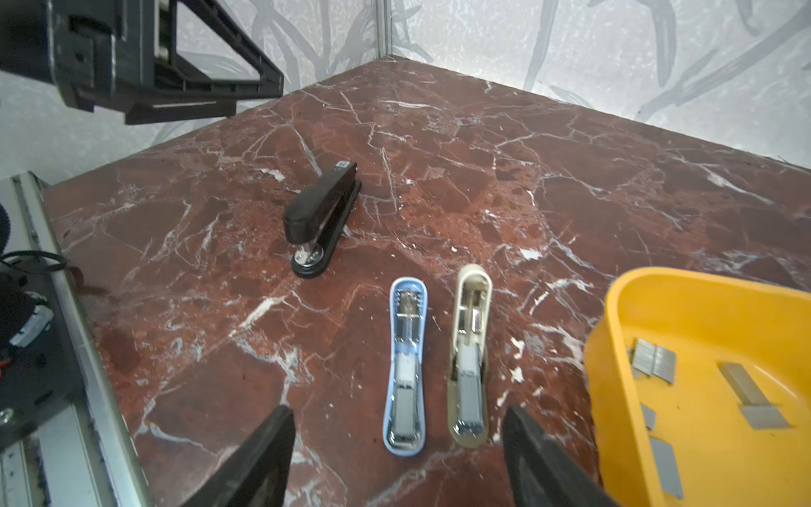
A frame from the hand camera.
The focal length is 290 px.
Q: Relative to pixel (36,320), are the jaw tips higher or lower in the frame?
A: In the frame, the jaw tips appear lower than pixel (36,320).
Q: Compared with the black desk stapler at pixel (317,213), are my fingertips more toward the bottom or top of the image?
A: The fingertips are nearer the bottom of the image than the black desk stapler at pixel (317,213).
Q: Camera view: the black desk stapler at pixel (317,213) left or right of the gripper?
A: Left, that's it.
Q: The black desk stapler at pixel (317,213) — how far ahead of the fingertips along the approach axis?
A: Approximately 19.0cm.
